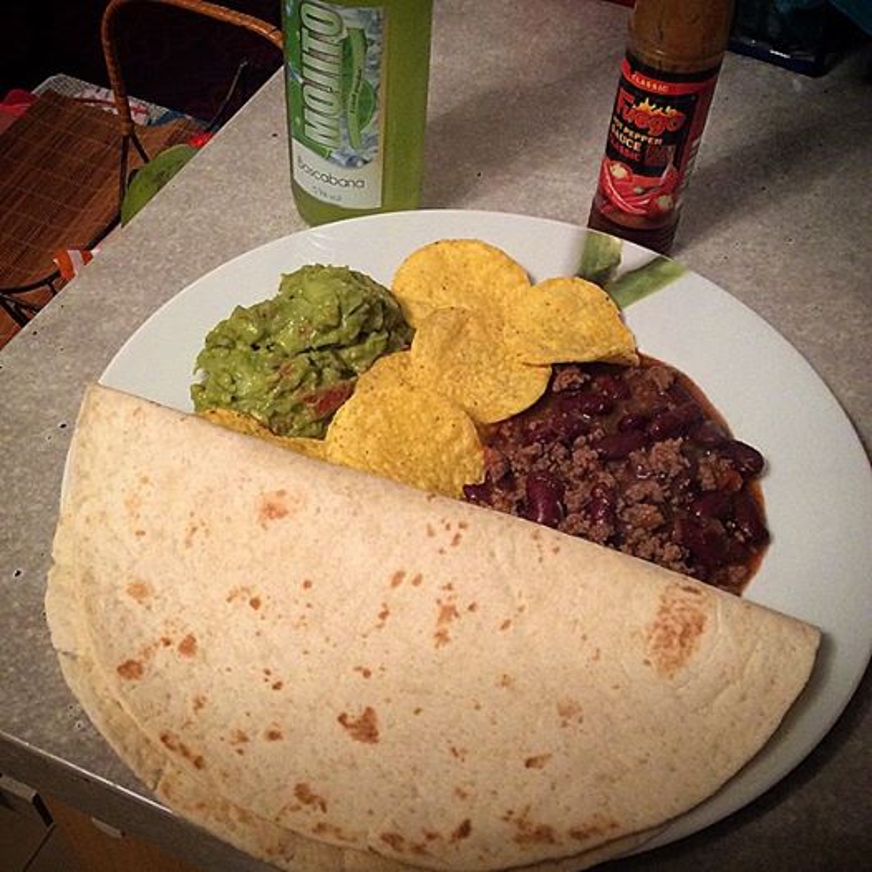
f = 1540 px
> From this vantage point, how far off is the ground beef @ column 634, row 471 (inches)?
20.9 inches.
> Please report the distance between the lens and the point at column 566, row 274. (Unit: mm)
That's 579 millimeters.
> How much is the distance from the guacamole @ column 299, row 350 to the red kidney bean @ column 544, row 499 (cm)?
My estimate is 9.7 centimeters.
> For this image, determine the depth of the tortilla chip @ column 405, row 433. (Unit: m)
The depth is 0.518 meters.
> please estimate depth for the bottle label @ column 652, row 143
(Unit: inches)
I'd say 22.0 inches.
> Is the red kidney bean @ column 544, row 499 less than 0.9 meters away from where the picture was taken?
yes
